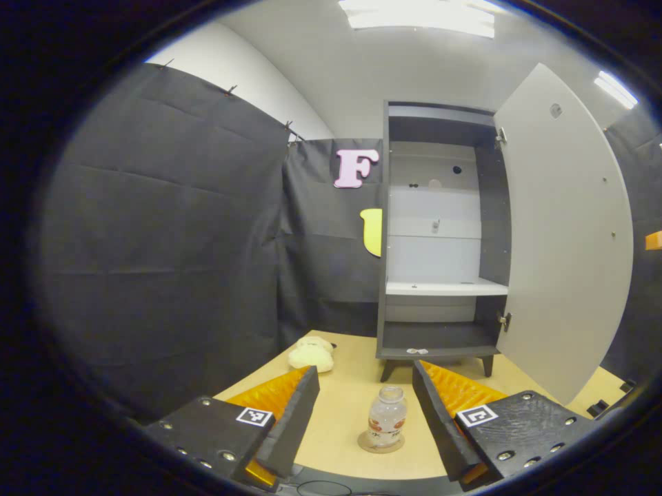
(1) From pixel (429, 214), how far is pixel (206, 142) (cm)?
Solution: I'd say 106.1 centimeters.
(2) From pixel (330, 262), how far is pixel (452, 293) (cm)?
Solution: I'd say 75.7 centimeters.
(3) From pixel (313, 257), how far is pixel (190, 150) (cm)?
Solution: I'd say 89.4 centimeters.
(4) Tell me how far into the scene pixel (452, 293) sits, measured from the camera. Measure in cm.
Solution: It's 47.6 centimeters away.
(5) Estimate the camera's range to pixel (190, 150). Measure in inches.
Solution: About 29.2 inches from the camera.
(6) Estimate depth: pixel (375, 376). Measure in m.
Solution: 0.559 meters.
